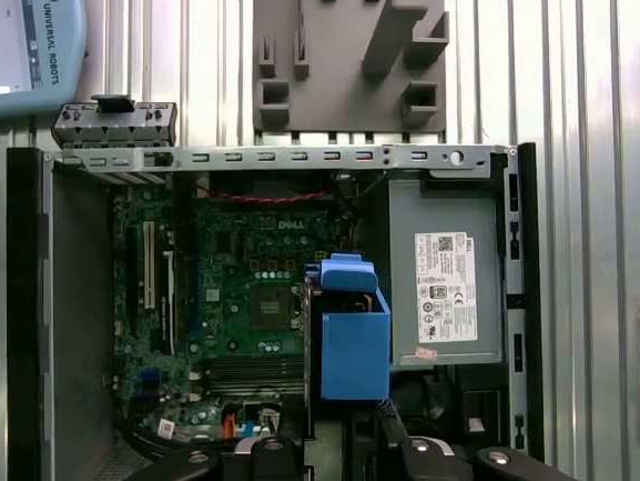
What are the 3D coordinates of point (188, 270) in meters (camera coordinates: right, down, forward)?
(-0.123, 0.028, 0.408)

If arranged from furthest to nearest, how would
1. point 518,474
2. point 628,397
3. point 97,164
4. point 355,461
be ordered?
point 628,397 > point 97,164 > point 355,461 > point 518,474

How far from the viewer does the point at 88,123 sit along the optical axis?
1.071ft

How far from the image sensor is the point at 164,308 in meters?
0.371

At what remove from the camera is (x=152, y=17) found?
0.462 metres

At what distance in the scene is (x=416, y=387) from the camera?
0.459 metres

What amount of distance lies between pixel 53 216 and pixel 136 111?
10.0 centimetres

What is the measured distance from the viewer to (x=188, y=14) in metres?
0.465

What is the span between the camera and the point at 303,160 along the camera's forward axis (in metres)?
0.295

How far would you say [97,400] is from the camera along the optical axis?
15.83 inches

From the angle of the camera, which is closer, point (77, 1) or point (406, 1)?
point (406, 1)

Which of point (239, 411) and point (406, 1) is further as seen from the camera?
point (239, 411)

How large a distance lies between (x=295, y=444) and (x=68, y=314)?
29.3 cm

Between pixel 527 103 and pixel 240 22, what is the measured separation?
32.6cm

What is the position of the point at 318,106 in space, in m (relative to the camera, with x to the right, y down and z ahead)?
(-0.001, -0.142, 0.464)

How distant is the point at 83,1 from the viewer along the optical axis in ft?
1.410

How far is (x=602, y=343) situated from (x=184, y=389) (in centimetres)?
44.9

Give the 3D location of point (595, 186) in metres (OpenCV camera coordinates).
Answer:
(0.303, -0.060, 0.484)

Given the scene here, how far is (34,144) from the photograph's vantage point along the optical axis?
1.488 ft

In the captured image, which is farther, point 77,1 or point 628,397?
point 628,397

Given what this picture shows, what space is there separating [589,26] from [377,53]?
26.2cm

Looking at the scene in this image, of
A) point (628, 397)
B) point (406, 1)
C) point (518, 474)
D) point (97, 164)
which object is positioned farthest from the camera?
point (628, 397)

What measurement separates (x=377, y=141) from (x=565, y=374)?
0.325 m
